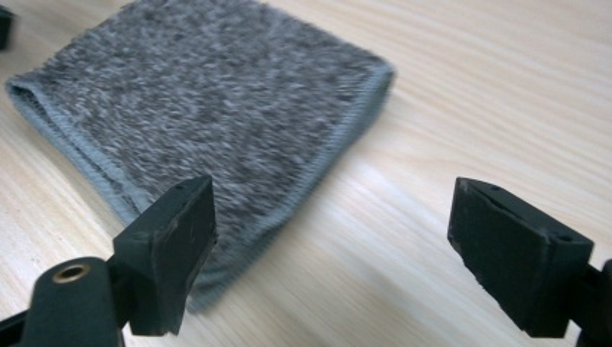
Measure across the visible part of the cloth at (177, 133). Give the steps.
Actual span ≈ 12.1 cm
Endpoints: (104, 197), (308, 23)
Span in pixels = √((308 - 104)² + (197 - 23)²) = 268 px
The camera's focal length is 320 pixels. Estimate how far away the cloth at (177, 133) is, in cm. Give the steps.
Distance from the camera = focal length · actual span / span in pixels = 320 · 12.1 / 268 = 14.4 cm
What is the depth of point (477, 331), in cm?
11.6
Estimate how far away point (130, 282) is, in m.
0.061
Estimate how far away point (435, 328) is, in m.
0.116
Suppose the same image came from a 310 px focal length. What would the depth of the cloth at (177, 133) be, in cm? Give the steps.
Distance from the camera = focal length · actual span / span in pixels = 310 · 12.1 / 268 = 14.0 cm
